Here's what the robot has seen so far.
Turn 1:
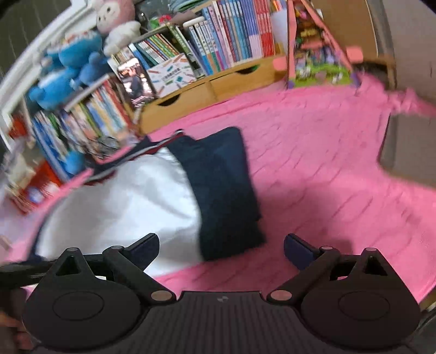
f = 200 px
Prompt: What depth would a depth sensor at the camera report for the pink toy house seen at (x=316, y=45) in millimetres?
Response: 326 millimetres.

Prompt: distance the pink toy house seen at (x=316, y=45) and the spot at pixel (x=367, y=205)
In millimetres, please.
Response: 373 millimetres.

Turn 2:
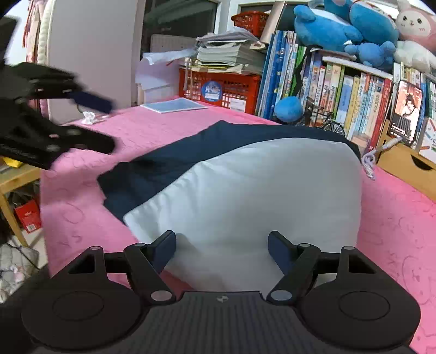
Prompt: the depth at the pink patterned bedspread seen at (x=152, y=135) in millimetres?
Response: 391 millimetres.

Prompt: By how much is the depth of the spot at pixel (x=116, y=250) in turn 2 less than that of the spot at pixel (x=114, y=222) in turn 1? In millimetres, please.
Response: 87 millimetres.

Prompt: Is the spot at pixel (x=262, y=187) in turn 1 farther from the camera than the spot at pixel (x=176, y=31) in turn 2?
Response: No.

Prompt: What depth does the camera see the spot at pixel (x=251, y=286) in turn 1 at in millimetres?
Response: 142 millimetres.

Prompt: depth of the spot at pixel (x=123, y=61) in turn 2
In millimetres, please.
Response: 525 millimetres.

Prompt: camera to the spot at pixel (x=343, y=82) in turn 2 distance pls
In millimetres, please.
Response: 417 millimetres.

